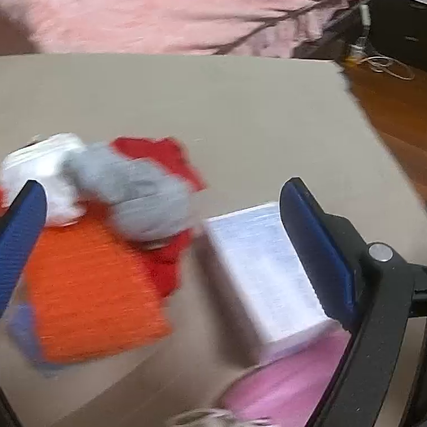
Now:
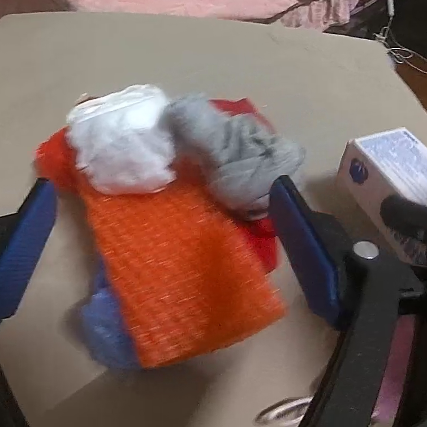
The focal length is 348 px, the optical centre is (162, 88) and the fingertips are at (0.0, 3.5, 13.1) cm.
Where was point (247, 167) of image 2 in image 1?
[133, 206]
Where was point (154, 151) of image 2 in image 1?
[59, 193]
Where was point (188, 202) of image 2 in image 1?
[93, 234]
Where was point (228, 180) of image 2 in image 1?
[120, 217]
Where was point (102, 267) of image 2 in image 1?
[23, 283]
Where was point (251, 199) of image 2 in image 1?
[138, 233]
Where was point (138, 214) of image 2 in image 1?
[52, 242]
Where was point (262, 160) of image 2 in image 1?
[145, 200]
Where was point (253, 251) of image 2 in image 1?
[148, 275]
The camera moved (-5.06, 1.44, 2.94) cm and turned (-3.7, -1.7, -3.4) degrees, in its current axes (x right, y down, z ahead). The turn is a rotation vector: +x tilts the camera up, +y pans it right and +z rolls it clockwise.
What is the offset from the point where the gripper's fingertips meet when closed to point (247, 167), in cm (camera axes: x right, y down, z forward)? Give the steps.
In image 1: (133, 206)
Lens distortion: small
Without the rotation = (133, 206) rotated by (3.7, 1.7, 3.4) degrees = (138, 180)
Shift in x = 138 - 247 = -109 px
Pixels from centre = 138 - 162 = -24 px
Depth = (focal length * move right - pixels from centre * move ahead) / shift = (348 * (-5.06) - (-24) * 2.94) / (-109) = (-1760.88 - (-70.56)) / (-109) = -1690.32 / (-109) = 15.5 cm
Right of the camera ~ 3.9 cm
Down from the camera ~ 3.7 cm
Offset = (right, down, depth) - fingertips = (3.9, 3.7, 15.5) - (0.0, 3.5, 13.1) = (3.9, 0.2, 2.4) cm
Would the fingertips close on that exact spot? no
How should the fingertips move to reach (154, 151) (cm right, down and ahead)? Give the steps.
In image 1: (59, 193)
Lens distortion: too large to triangulate
Depth ~ 15.2 cm
Right of the camera = (x - centre x) * depth / focal length = (154 - 162) * 15.2 / 348 = -0.3 cm
Down from the camera = (y - centre y) * depth / focal length = (151 - 88) * 15.2 / 348 = 2.8 cm
Offset = (right, down, depth) - fingertips = (-0.3, 2.8, 15.2) - (0.0, 3.5, 13.1) = (-0.3, -0.7, 2.1) cm
Would the fingertips close on that exact spot? no
